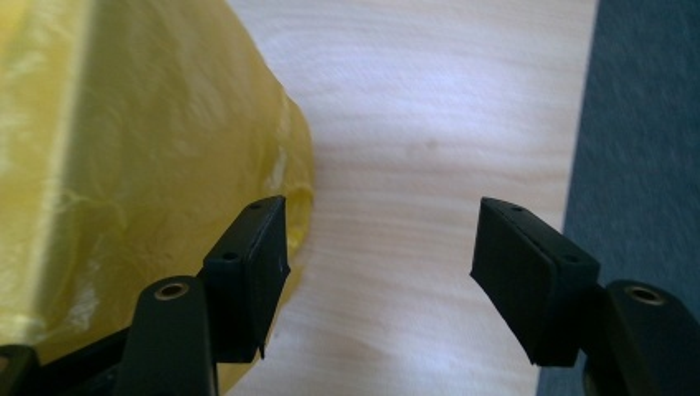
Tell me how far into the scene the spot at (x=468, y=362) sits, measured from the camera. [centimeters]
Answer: Approx. 19.3 cm.
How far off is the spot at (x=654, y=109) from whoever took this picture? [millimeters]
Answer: Approx. 777 mm.
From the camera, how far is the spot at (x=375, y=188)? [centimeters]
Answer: Approx. 19.5 cm.
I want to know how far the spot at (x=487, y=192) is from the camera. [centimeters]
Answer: Approx. 19.6 cm.
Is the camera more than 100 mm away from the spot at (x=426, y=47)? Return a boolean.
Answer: True
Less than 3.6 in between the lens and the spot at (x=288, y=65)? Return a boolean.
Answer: False
